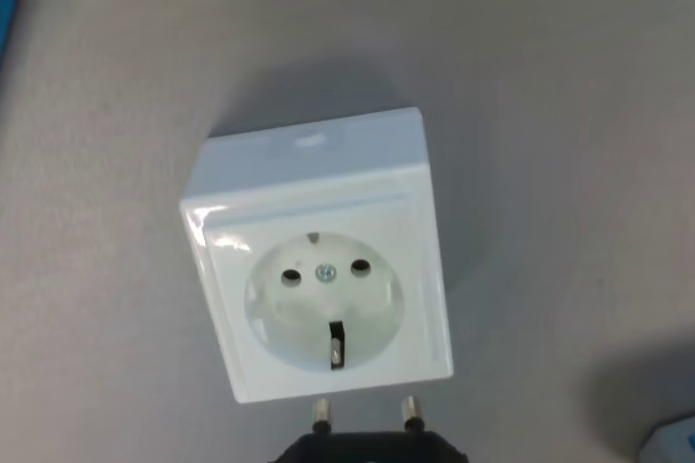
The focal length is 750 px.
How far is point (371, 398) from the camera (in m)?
0.264
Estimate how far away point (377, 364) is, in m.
0.195
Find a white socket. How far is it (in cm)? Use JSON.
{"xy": [313, 235], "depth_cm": 18.3}
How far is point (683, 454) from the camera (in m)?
0.254
